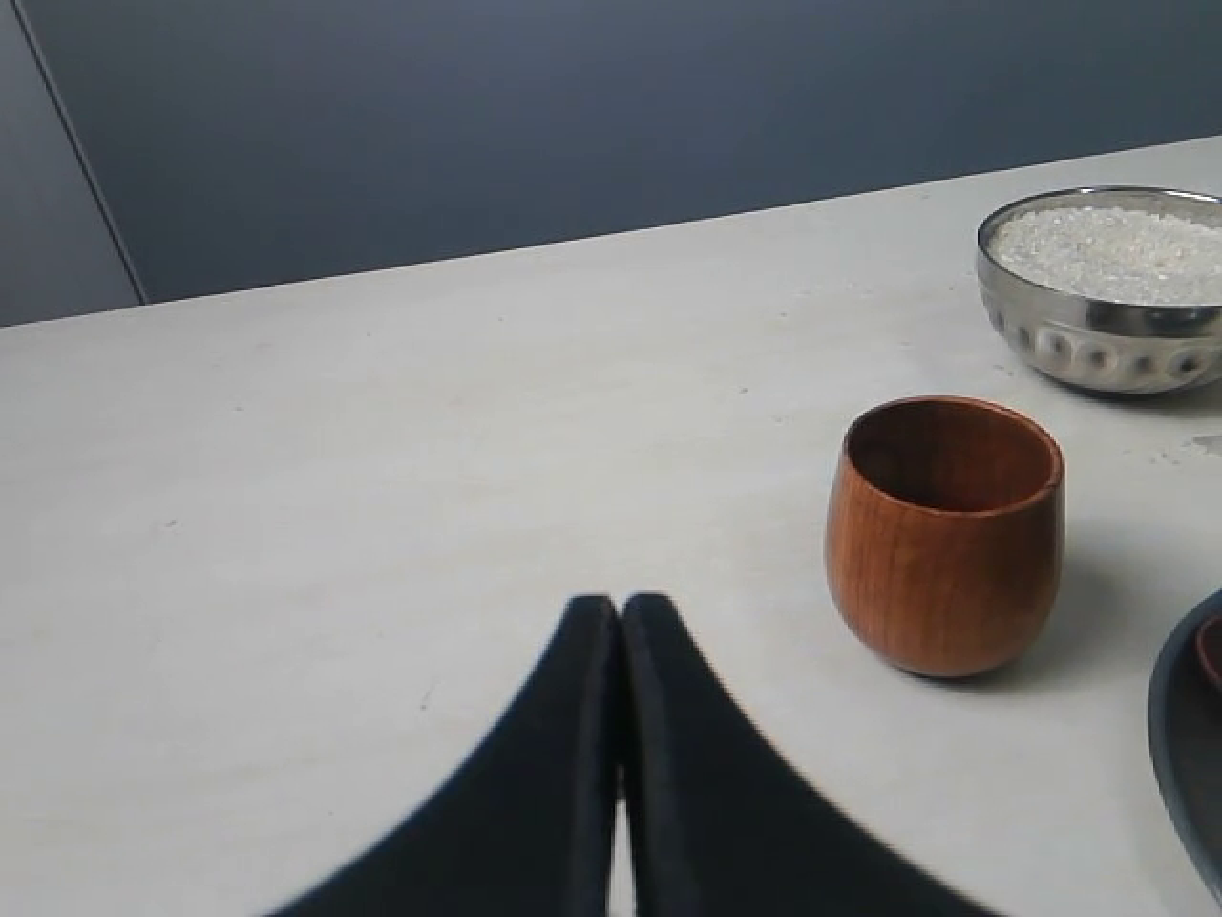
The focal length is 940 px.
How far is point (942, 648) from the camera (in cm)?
30.2
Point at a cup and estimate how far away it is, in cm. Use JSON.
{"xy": [944, 543], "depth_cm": 28.1}
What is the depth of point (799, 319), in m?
0.552
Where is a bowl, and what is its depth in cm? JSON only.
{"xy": [1100, 344], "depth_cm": 41.0}
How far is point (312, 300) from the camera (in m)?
0.645
